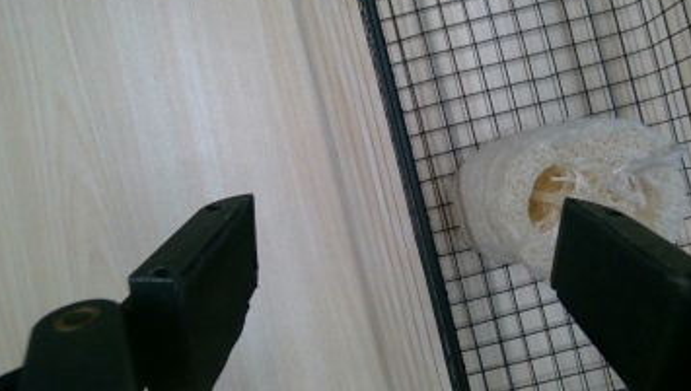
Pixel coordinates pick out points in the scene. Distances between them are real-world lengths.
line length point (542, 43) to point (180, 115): 201 mm
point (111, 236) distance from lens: 236 mm
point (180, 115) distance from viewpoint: 235 mm
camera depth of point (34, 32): 241 mm
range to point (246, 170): 232 mm
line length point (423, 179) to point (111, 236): 172 mm
